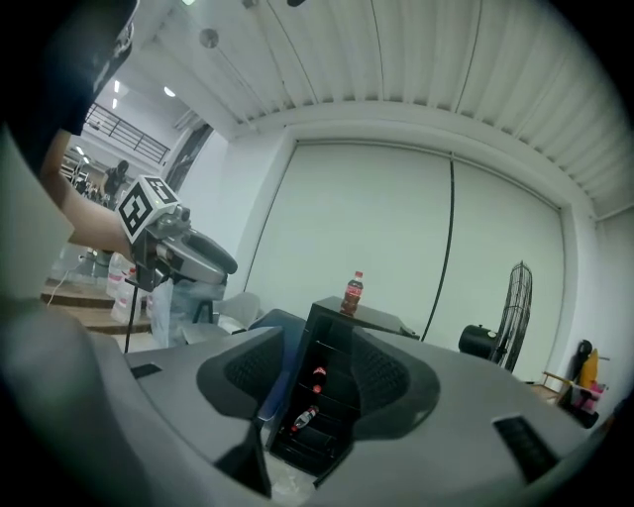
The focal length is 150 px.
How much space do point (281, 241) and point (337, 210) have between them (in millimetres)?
606

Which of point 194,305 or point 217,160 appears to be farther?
point 217,160

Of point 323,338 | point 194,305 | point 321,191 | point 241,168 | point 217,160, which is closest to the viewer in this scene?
point 323,338

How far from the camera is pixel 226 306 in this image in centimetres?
117.9

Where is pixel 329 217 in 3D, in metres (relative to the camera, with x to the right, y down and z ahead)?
(0.099, -0.328, 1.314)

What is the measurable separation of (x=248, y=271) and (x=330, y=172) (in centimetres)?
133.8

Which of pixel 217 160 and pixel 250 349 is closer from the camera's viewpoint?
pixel 250 349

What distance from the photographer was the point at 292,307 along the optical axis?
1292mm

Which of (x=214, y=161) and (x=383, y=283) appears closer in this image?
(x=383, y=283)

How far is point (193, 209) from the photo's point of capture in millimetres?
1834

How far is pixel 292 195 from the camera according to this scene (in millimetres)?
1496

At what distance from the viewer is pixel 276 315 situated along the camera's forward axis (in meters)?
0.987

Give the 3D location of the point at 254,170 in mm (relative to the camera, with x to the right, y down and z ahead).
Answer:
(-720, -935, 1479)

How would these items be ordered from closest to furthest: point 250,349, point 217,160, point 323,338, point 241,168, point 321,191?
point 250,349 < point 323,338 < point 321,191 < point 241,168 < point 217,160

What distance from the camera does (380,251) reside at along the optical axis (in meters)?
1.128

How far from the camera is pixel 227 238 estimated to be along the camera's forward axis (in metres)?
1.414

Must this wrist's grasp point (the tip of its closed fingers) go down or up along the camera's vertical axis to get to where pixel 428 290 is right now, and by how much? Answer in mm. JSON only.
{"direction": "down", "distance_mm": 224}

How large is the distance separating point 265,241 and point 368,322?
51.77 inches

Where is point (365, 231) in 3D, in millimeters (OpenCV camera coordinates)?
(384, -187, 1192)

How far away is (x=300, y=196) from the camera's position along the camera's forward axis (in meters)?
1.457

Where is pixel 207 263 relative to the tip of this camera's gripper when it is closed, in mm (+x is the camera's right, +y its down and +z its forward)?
(-137, -40, 62)

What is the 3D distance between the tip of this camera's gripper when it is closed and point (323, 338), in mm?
654

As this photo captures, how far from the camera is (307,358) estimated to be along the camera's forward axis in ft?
1.734

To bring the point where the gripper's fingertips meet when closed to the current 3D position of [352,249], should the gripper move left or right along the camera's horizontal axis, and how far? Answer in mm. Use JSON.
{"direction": "right", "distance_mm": 284}

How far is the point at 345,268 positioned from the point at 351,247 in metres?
0.185

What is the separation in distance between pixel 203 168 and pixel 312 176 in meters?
2.136

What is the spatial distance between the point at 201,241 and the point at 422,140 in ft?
5.892
